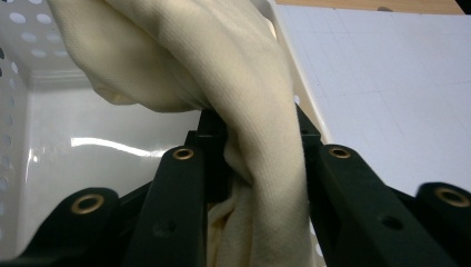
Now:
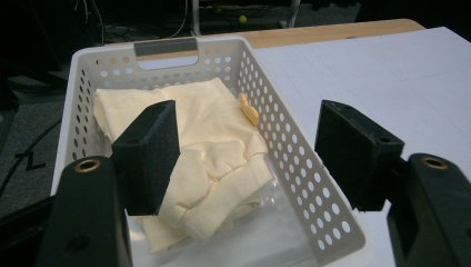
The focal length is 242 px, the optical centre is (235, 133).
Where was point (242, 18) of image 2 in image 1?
out of view
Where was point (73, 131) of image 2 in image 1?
out of view
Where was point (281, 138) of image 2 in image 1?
hidden
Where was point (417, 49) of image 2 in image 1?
[455, 42]
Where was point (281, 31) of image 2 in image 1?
out of view
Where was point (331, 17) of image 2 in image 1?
out of view
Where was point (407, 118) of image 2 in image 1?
[435, 140]
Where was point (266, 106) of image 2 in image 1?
hidden
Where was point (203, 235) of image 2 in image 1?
out of view
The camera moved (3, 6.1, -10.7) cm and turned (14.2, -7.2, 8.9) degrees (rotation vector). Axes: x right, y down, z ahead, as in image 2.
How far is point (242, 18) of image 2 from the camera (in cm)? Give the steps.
Match in image 1: out of view, so can't triangulate
Estimated depth ≈ 185.3 cm
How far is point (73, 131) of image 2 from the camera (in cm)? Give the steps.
Match in image 1: out of view, so can't triangulate
Estimated depth ≈ 21.2 cm
